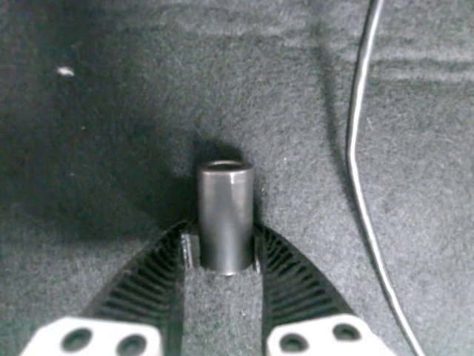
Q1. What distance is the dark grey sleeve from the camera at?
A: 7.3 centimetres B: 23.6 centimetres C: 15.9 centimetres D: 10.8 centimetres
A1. D

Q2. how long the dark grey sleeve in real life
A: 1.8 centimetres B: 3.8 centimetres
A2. B

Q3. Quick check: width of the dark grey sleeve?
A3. 1.8 centimetres

